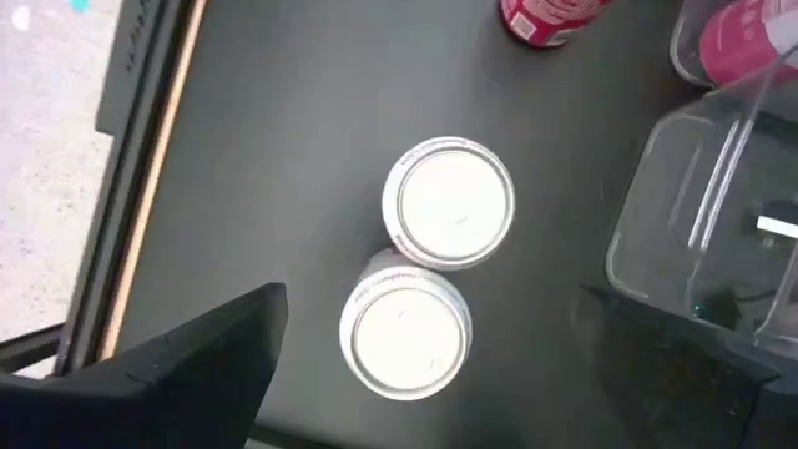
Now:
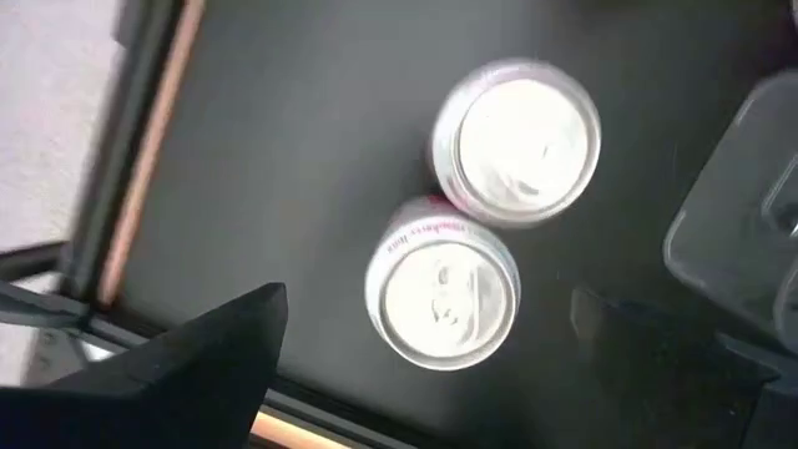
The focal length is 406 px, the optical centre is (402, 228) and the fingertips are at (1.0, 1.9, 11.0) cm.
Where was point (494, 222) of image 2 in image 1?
[439, 267]
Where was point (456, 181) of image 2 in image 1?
[404, 237]
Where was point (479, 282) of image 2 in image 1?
[433, 321]
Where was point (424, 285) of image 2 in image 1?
[388, 327]
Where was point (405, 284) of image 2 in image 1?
[372, 330]
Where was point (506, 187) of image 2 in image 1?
[444, 238]
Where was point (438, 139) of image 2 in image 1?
[385, 203]
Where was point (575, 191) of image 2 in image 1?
[500, 235]
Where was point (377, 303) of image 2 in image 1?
[350, 349]
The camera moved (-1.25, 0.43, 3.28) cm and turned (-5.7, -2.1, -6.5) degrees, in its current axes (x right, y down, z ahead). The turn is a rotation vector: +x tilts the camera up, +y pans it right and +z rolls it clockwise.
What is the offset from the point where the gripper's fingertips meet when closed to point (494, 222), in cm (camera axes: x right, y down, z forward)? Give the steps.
Same point in image 1: (439, 267)
Lens distortion: small
With the camera's turn undone = (439, 267) rotated by (5.7, 2.1, 6.5) degrees = (451, 231)
Shift in x = 451 - 494 = -43 px
Pixels from centre = 451 - 402 = 49 px
Depth = (focal length * move right - pixels from centre * move ahead) / shift = (406 * (-1.25) - 49 * 3.28) / (-43) = (-507.5 - 160.72) / (-43) = -668.22 / (-43) = 15.5 cm
Right of the camera = (x - centre x) * depth / focal length = (494 - 402) * 15.5 / 406 = 3.5 cm
Down from the camera = (y - centre y) * depth / focal length = (222 - 228) * 15.5 / 406 = -0.2 cm
Offset = (right, down, depth) - fingertips = (3.5, -0.2, 15.5) - (1.0, 1.9, 11.0) = (2.5, -2.1, 4.5) cm
Between the fingers? no
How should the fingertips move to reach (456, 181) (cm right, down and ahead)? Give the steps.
Same point in image 1: (404, 237)
Lens distortion: small
With the camera's turn undone = (404, 237) rotated by (5.7, 2.1, 6.5) degrees = (420, 198)
Shift in x = 420 - 456 = -36 px
Pixels from centre = 420 - 402 = 18 px
Depth = (focal length * move right - pixels from centre * move ahead) / shift = (406 * (-1.25) - 18 * 3.28) / (-36) = (-507.5 - 59.04) / (-36) = -566.54 / (-36) = 15.7 cm
Right of the camera = (x - centre x) * depth / focal length = (456 - 402) * 15.7 / 406 = 2.1 cm
Down from the camera = (y - centre y) * depth / focal length = (181 - 228) * 15.7 / 406 = -1.8 cm
Offset = (right, down, depth) - fingertips = (2.1, -1.8, 15.7) - (1.0, 1.9, 11.0) = (1.1, -3.7, 4.7) cm
Between the fingers? no
